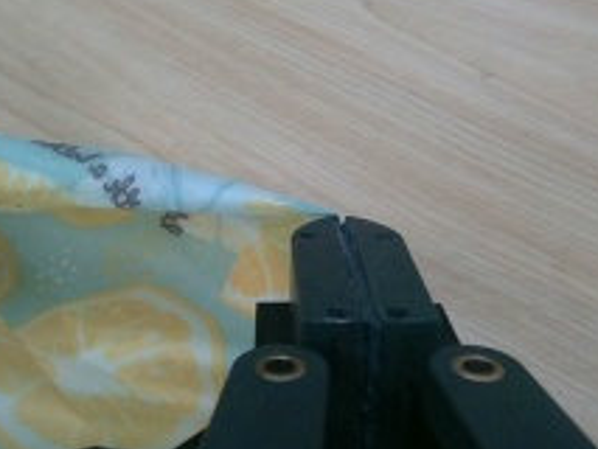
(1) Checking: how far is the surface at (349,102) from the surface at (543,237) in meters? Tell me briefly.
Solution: 0.074 meters
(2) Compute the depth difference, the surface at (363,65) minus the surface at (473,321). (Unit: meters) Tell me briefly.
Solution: About 0.057 meters.
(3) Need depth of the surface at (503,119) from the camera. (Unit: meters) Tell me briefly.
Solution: About 0.187 meters.
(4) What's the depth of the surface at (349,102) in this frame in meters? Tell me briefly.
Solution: Looks like 0.199 meters.
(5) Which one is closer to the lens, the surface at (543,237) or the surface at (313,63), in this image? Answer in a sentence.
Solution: That's the surface at (543,237).
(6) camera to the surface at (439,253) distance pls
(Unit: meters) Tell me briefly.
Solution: About 0.163 meters from the camera.
